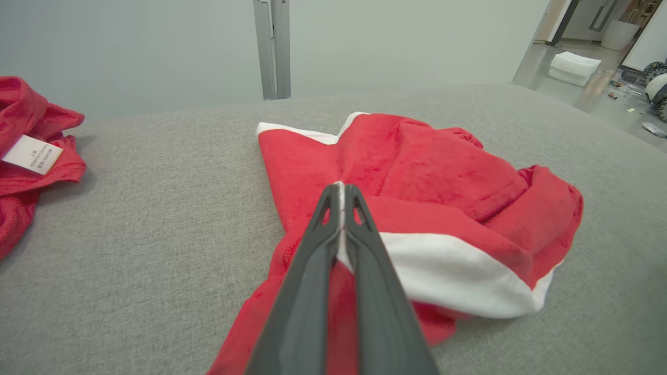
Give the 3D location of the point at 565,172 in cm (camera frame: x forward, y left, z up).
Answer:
(29.7, -28.1, 0.9)

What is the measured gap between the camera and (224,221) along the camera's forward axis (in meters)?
0.20

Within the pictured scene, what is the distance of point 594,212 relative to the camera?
0.25 metres

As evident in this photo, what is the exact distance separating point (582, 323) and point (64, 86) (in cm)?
84.5

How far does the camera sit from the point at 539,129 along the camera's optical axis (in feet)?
1.25

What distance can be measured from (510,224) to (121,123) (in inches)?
16.66

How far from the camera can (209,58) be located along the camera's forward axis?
57.0 cm

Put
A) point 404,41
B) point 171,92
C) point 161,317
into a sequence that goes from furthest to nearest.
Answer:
1. point 404,41
2. point 171,92
3. point 161,317

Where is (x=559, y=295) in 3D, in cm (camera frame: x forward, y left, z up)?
(18.4, -17.2, -8.8)

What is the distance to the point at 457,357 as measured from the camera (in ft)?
0.49

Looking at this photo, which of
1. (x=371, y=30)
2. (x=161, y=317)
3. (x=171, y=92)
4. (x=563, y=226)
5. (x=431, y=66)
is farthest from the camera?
(x=431, y=66)

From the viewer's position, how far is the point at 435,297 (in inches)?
4.35

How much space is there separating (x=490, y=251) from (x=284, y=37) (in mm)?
650

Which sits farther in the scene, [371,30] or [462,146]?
[371,30]

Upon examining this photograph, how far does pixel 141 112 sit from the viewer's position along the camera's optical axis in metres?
0.58

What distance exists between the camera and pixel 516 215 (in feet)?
0.52

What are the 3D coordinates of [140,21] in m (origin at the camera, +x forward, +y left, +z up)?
(0.482, 0.379, 0.313)

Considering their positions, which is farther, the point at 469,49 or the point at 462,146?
the point at 469,49

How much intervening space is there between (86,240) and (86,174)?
0.09 meters

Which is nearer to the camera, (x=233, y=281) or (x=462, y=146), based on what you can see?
(x=233, y=281)

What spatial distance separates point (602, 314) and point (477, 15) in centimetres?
91.0

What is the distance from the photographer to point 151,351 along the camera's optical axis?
134mm

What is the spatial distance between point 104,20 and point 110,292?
22.32 inches
